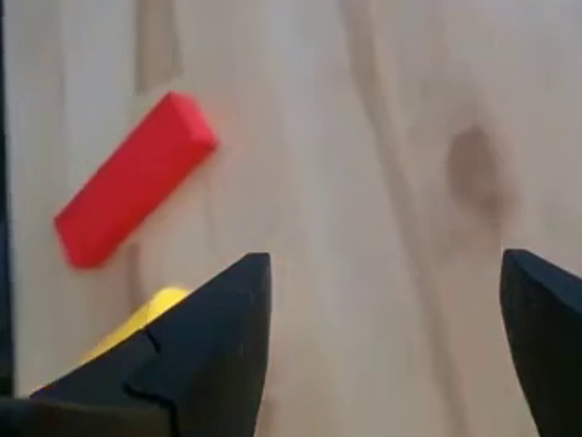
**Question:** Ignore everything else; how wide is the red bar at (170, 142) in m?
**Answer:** 0.031 m.

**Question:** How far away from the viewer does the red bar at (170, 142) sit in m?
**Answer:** 0.251 m.

